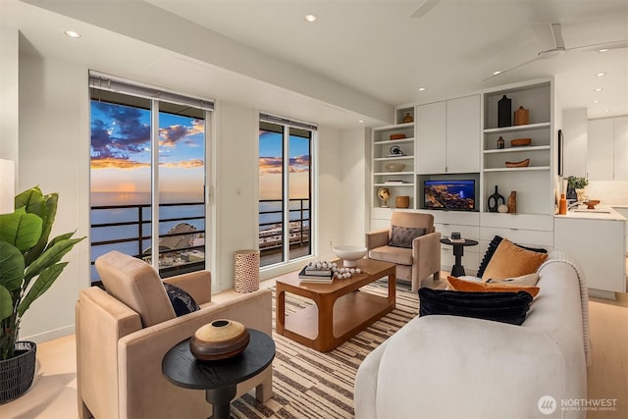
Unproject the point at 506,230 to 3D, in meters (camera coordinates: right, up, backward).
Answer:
(2.70, -0.29, -4.48)

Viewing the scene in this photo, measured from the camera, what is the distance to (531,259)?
2264mm

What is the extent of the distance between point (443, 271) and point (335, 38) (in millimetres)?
3733

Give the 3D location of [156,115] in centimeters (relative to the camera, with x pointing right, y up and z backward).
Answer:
(-173, 104, -353)

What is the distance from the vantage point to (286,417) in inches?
71.7

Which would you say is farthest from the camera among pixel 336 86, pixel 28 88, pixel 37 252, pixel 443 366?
pixel 336 86

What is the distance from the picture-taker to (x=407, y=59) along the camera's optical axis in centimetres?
360

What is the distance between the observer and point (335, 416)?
1.83 meters

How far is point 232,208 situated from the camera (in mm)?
4207

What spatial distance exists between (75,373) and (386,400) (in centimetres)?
231

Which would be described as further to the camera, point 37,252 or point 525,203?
point 525,203

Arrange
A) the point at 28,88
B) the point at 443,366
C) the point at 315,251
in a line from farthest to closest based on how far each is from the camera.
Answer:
the point at 315,251, the point at 28,88, the point at 443,366

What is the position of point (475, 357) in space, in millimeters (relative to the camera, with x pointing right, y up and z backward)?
(527, -483, -1047)

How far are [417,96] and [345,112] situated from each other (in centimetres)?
130

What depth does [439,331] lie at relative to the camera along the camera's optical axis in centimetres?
115

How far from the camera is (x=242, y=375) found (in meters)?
1.24

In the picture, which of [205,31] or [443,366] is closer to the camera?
[443,366]

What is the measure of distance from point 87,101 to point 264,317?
8.71 ft

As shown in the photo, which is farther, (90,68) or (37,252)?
(90,68)

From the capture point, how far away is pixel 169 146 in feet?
13.3

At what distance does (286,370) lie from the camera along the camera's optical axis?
90.5 inches

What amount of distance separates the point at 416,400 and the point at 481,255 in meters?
4.14

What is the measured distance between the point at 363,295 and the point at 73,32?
3483mm
